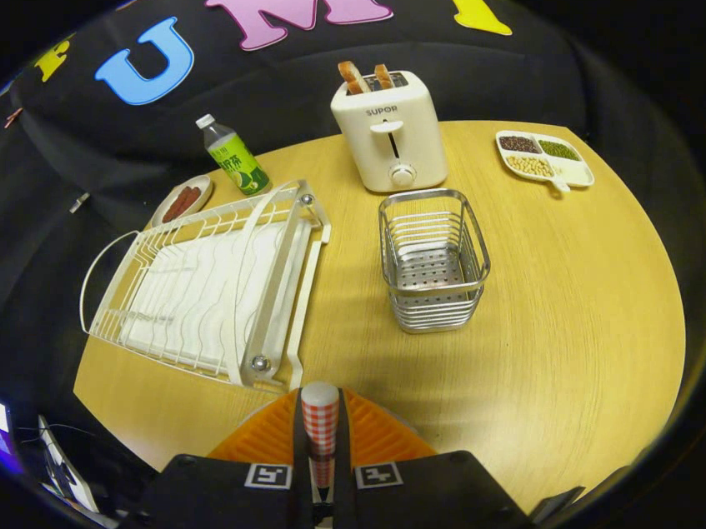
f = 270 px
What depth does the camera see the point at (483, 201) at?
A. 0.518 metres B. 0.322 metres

B

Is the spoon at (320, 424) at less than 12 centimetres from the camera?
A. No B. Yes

B

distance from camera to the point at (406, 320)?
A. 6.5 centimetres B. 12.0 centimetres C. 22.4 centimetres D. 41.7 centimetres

C

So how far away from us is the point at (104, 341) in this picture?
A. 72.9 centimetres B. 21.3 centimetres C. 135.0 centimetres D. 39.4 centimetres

D

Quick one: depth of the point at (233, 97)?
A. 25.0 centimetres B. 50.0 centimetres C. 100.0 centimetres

B

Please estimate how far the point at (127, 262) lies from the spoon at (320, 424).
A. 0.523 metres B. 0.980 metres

A

